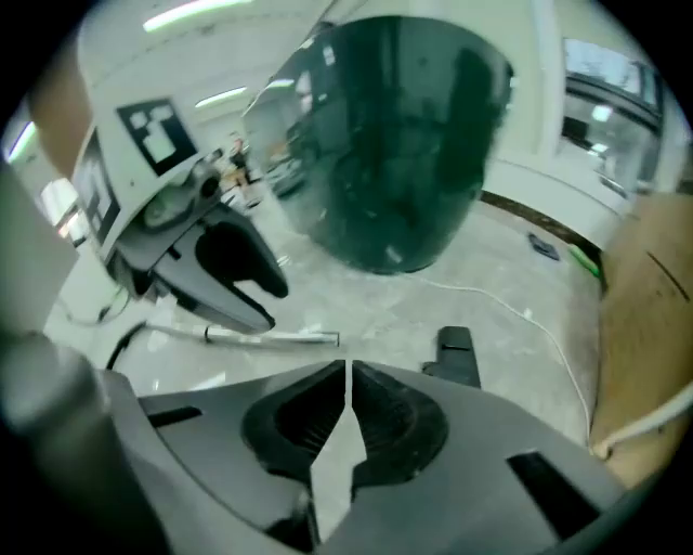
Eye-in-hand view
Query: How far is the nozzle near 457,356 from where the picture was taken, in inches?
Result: Maybe 10.1 inches.
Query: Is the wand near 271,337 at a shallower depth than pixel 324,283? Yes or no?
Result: yes
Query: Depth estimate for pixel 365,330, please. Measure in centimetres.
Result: Somewhere near 37.0 centimetres.
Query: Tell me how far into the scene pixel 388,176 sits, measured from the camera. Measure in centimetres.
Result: 26.2 centimetres from the camera.
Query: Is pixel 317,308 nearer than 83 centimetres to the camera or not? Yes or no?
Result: yes
